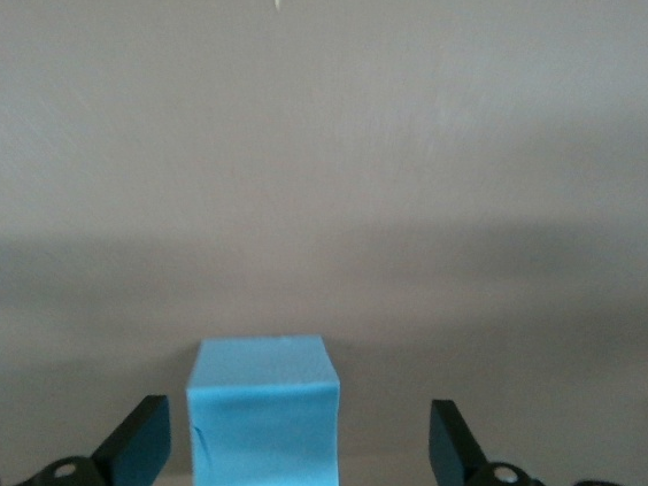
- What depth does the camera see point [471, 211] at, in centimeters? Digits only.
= 23.5
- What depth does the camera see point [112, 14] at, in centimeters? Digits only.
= 20.0
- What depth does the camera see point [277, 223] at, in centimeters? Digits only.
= 22.1
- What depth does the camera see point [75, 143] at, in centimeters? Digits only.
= 19.6
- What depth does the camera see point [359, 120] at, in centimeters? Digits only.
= 22.2
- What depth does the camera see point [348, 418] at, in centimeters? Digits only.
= 23.7
